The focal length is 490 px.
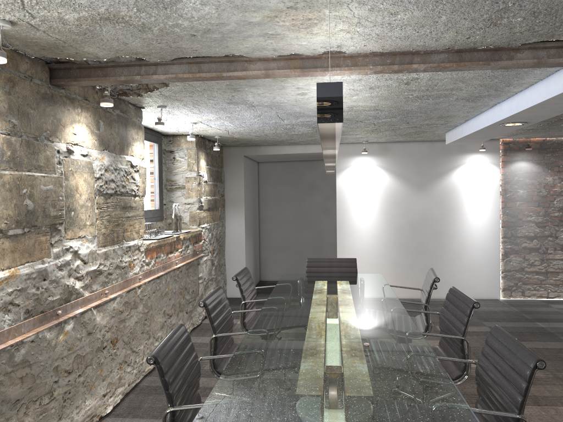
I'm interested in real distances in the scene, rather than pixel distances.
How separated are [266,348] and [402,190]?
15.6ft

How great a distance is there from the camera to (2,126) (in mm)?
2233

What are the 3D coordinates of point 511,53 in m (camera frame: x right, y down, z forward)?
(1.15, -0.79, 2.43)

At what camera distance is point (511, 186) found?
6.13 metres

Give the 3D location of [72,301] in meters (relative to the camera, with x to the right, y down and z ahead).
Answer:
(-1.18, 0.51, 2.76)

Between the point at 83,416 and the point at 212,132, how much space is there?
10.8 ft

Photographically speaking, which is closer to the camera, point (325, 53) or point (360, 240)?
point (325, 53)

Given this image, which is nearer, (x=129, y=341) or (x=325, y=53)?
(x=325, y=53)

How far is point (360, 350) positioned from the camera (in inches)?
89.0

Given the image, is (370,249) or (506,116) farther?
(370,249)

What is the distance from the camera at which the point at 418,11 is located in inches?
75.8

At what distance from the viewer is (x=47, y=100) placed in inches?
102

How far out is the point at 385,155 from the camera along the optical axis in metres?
6.66

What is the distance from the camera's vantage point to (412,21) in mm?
2038

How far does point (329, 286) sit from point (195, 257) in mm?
1893

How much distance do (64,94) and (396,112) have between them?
2700 mm

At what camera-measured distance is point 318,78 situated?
3010 mm

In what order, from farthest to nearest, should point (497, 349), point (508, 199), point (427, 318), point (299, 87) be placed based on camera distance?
point (508, 199), point (427, 318), point (299, 87), point (497, 349)

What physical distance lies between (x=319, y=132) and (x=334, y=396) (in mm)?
938

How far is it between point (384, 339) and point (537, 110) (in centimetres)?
216

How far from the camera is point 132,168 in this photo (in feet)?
12.1

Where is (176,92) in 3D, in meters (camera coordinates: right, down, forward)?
(-0.71, -0.81, 3.32)

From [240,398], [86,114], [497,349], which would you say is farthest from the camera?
[86,114]
